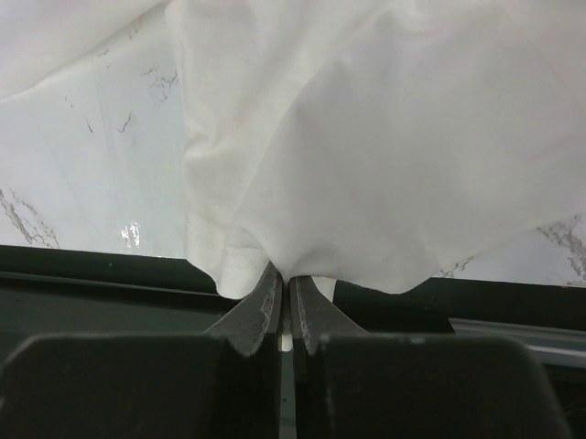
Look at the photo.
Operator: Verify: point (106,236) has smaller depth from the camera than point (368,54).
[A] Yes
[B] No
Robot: [B]
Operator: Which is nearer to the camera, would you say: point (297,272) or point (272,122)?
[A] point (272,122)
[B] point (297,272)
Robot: [B]
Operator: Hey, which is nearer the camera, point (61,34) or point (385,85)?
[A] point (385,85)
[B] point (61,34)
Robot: [A]
